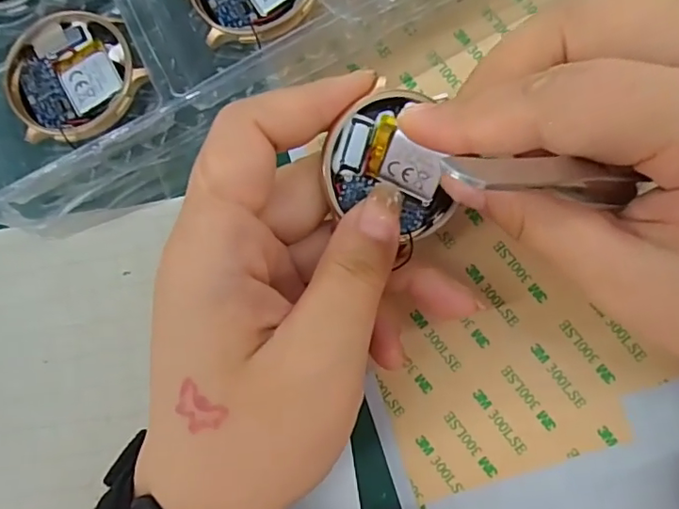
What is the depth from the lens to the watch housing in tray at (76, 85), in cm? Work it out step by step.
Edge pixels: (3, 77), (149, 77)
Physical size across the line of sight ≈ 5.1 cm
Size in pixels = 149 - 3 = 146 px
Focal length ≈ 560 px
Distance = focal length · physical size / size in pixels = 560 · 5.1 / 146 = 19.6 cm
